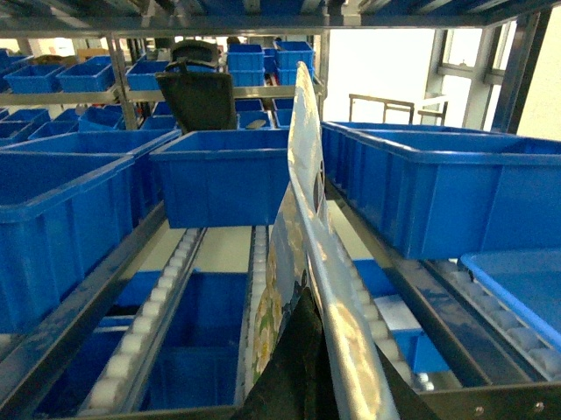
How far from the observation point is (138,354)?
399 mm

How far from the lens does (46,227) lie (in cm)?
41.3

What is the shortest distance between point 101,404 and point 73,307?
0.159m

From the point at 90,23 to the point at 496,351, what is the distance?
1114 mm

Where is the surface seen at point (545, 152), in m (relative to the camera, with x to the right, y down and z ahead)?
(0.583, -0.149, 0.795)

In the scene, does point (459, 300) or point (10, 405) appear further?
point (459, 300)

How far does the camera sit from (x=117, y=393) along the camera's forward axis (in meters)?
0.344

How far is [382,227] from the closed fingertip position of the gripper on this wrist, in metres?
0.565

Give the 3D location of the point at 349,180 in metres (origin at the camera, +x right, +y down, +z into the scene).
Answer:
(0.146, -0.090, 0.848)

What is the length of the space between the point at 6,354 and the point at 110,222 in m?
0.262

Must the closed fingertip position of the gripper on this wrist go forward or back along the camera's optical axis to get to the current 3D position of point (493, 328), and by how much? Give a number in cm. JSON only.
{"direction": "forward", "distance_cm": 29.8}

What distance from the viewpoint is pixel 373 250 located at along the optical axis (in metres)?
0.628

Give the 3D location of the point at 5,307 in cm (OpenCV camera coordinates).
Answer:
(-31.5, 10.0, 38.8)

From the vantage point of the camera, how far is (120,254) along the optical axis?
0.588 metres

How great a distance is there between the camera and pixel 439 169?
1.532 feet

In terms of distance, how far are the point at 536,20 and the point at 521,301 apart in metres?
0.785

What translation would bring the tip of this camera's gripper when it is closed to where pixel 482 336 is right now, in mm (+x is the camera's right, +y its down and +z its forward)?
(203, 107, 283)

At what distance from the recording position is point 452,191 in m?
0.477

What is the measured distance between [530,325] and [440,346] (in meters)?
0.108

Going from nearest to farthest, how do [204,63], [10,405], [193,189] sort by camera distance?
[10,405] < [193,189] < [204,63]

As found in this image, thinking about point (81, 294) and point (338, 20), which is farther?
point (338, 20)

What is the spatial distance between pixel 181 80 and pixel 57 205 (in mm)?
1461

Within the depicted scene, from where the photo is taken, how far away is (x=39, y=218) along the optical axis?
0.404m

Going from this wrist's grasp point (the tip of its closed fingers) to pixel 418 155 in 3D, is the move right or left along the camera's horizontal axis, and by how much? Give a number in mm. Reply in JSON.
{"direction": "right", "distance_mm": 167}

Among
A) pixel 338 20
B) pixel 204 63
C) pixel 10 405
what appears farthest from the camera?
pixel 204 63

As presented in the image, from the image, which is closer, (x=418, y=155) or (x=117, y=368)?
(x=117, y=368)

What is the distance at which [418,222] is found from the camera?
51.3cm
